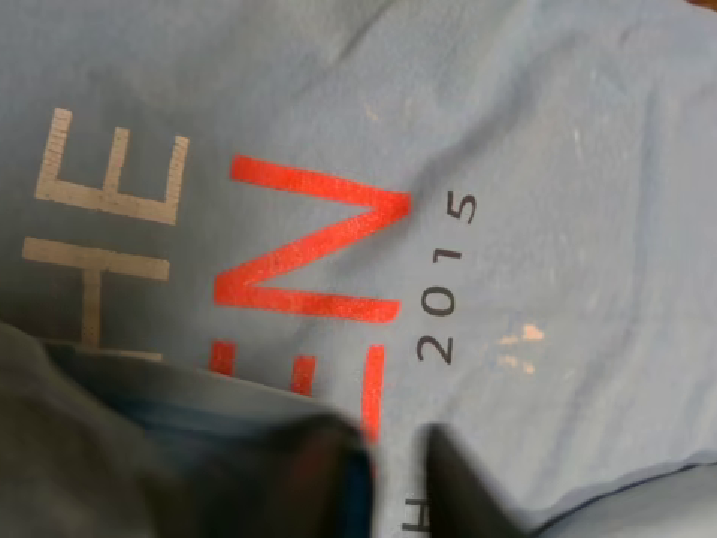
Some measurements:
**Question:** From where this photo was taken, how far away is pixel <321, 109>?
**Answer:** 5.7 inches

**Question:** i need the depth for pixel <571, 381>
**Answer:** 7.5 inches

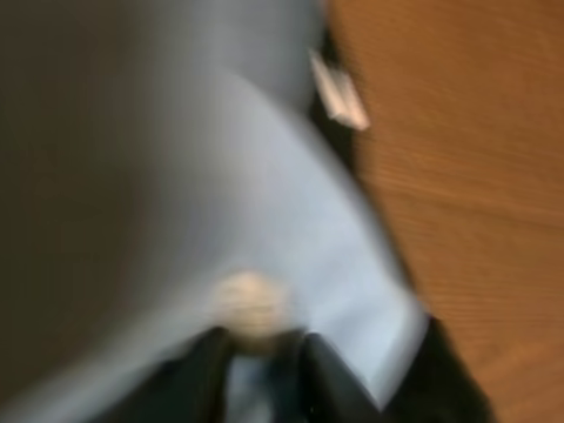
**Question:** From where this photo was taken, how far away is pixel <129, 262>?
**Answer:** 6.5 inches

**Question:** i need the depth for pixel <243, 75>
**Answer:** 7.4 inches

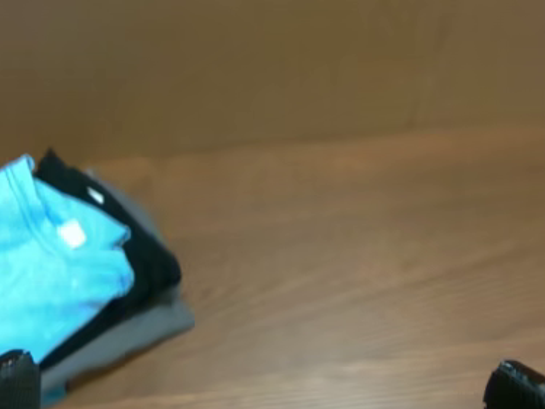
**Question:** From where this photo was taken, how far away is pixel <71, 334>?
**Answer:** 17.5 inches

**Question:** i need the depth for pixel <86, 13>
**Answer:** 21.6 inches

